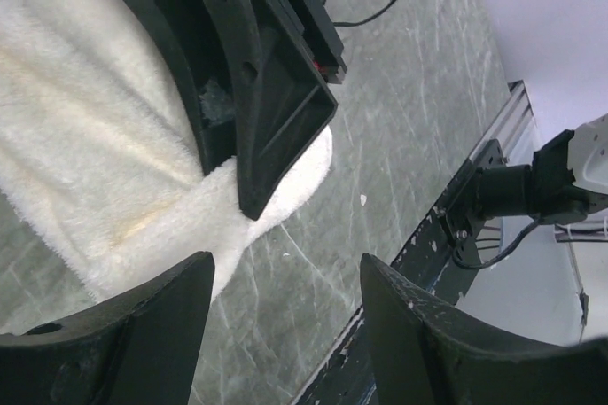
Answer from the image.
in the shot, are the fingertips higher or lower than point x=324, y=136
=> In the shot, the fingertips appear lower than point x=324, y=136.
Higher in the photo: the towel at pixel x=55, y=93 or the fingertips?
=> The towel at pixel x=55, y=93 is higher in the photo.
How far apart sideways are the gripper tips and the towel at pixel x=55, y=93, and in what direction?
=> Roughly 10.8 cm left.
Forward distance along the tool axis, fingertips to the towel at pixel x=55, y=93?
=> Around 7.2 cm to go.
